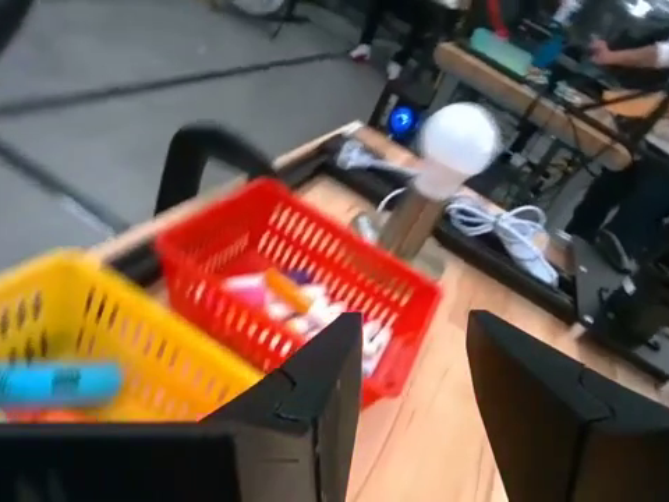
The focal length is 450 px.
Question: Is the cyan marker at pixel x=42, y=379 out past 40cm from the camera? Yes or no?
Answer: No.

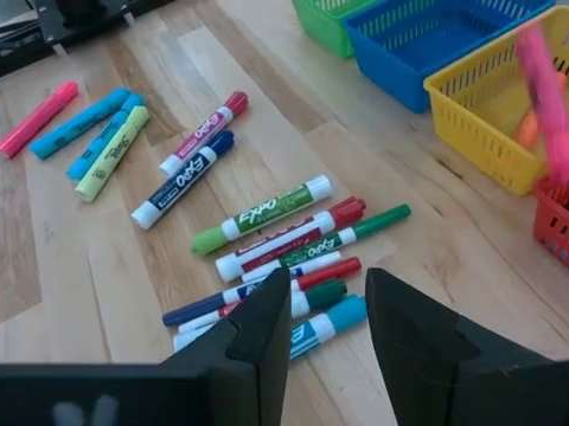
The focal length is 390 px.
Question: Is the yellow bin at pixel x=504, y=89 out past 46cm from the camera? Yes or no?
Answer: No.

